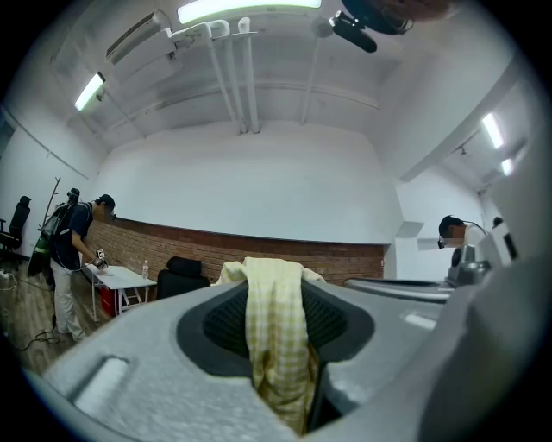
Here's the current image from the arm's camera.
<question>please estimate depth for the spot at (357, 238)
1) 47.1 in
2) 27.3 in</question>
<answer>1</answer>
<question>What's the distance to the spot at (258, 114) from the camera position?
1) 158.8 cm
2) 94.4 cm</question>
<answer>1</answer>
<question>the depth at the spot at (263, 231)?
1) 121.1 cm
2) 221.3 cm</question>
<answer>1</answer>
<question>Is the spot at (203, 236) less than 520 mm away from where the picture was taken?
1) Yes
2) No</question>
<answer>2</answer>
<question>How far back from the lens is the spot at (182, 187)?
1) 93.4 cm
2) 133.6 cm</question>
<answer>2</answer>
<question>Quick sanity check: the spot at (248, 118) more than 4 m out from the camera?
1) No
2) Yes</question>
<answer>1</answer>
